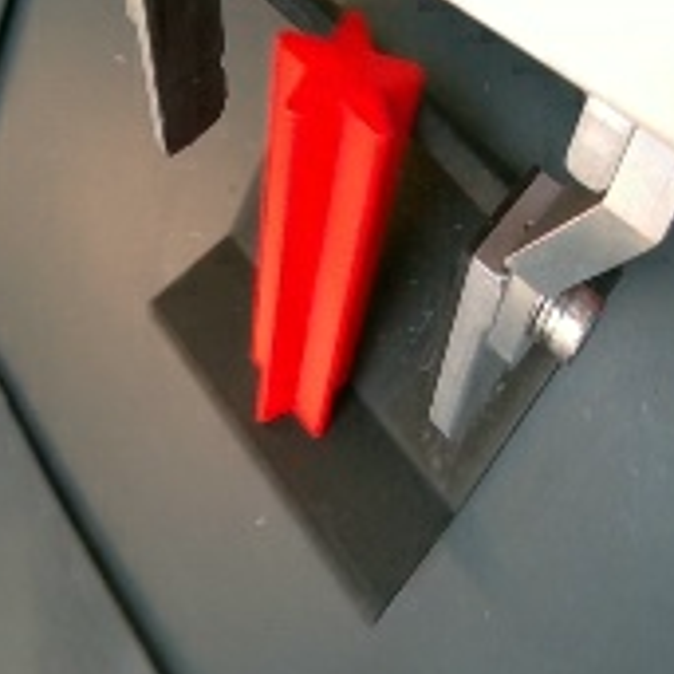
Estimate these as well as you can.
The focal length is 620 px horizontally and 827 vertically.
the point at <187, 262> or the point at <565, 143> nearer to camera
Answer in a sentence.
The point at <565, 143> is closer.

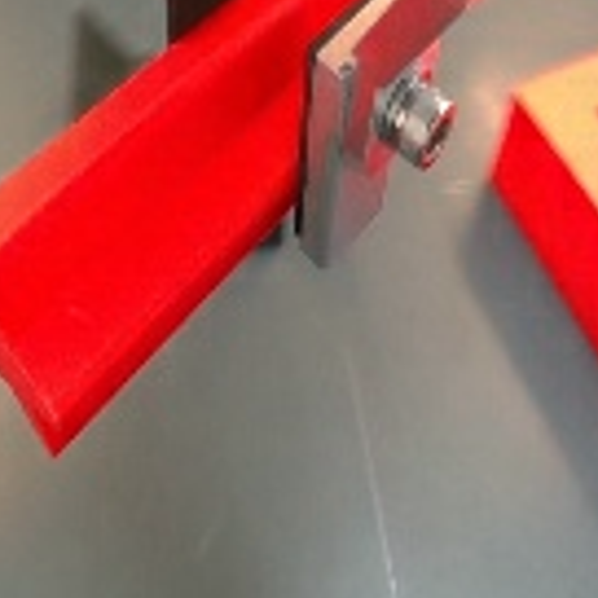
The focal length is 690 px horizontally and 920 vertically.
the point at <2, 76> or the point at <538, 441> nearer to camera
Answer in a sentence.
The point at <538, 441> is closer.

